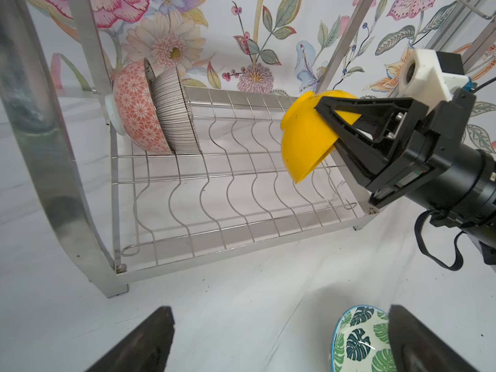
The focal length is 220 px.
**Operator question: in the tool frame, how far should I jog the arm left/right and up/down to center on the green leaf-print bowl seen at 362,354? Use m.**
0.107 metres right and 0.221 metres down

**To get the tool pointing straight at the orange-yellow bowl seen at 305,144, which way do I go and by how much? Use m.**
0.021 metres right and 0.034 metres up

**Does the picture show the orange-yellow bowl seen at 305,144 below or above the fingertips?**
above

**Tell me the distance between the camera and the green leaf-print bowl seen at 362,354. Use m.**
0.293 metres

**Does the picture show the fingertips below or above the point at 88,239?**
below

